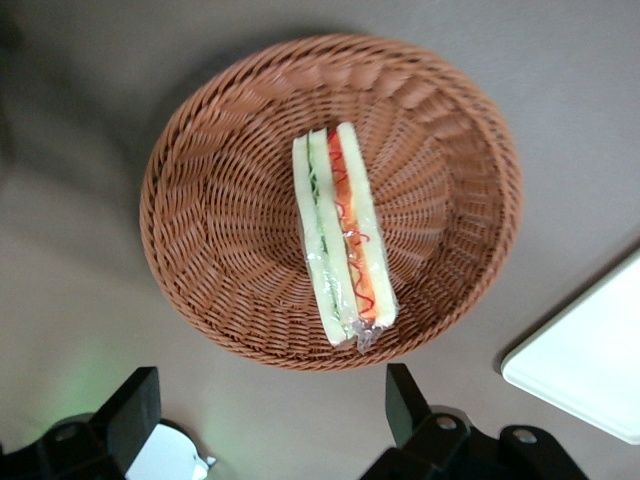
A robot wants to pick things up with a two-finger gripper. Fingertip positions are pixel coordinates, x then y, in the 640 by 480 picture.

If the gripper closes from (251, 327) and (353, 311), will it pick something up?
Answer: No

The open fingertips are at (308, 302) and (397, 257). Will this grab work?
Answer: Yes

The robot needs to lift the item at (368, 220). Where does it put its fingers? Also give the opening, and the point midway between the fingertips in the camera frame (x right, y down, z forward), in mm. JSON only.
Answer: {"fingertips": [[304, 286], [395, 259]], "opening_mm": 65, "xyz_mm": [18, 19, 266]}

